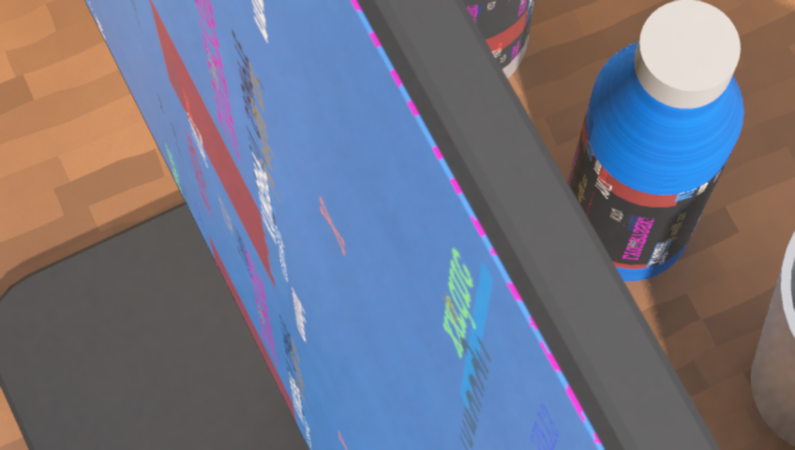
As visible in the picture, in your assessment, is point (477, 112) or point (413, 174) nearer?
point (477, 112)

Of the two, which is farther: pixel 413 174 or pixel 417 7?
pixel 413 174

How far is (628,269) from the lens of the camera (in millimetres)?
684

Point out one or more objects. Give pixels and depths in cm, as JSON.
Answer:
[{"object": "bottle", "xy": [659, 136], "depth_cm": 58.3}]

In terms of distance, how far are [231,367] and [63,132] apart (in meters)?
0.117

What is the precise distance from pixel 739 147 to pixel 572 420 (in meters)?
0.541

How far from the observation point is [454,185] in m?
0.193

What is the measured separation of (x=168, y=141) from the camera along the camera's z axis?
20.87 inches

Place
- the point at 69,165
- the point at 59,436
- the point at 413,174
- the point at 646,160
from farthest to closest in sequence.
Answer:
1. the point at 69,165
2. the point at 59,436
3. the point at 646,160
4. the point at 413,174

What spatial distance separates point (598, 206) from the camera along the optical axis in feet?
2.108

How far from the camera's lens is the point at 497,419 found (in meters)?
0.229

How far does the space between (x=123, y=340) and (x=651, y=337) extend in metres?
0.514

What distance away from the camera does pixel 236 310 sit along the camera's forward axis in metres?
0.681

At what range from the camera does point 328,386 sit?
410mm

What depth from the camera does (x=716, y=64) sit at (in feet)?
1.835

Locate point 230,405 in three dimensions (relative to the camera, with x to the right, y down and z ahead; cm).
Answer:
(-6.0, 6.4, 66.9)

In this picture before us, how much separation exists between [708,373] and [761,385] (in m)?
0.031

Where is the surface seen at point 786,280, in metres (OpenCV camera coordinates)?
(0.120, 0.017, 0.582)
